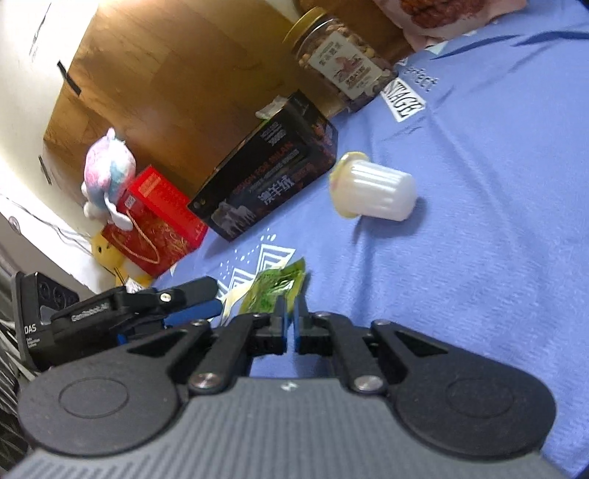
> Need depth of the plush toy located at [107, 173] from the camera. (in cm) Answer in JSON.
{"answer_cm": 45.4}
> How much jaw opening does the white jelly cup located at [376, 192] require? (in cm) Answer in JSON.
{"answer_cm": 3.4}
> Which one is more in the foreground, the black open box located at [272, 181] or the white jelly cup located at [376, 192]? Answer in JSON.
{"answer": "white jelly cup"}
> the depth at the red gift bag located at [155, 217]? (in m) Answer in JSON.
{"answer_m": 0.516}
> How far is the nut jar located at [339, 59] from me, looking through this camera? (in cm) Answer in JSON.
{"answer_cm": 31.6}
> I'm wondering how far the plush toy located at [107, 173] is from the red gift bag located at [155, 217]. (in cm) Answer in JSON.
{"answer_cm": 13.9}
